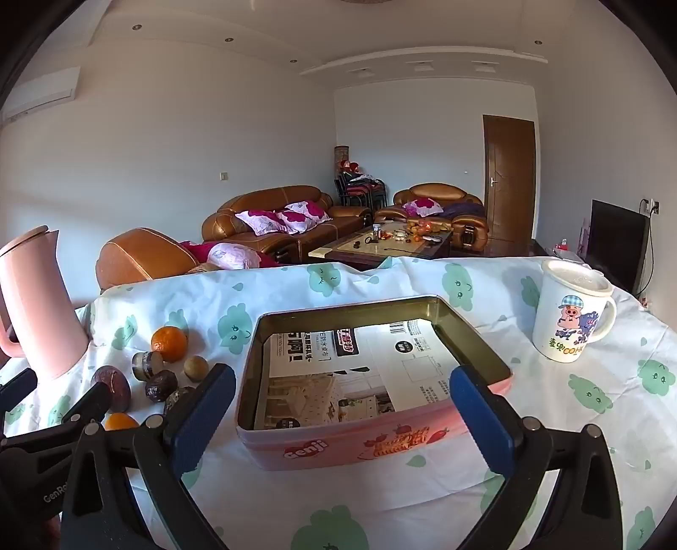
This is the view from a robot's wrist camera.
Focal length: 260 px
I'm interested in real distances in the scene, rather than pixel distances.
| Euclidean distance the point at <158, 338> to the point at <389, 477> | 0.3 m |
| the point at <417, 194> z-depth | 3.7 m |
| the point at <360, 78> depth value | 3.3 m |
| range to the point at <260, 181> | 3.0 m |
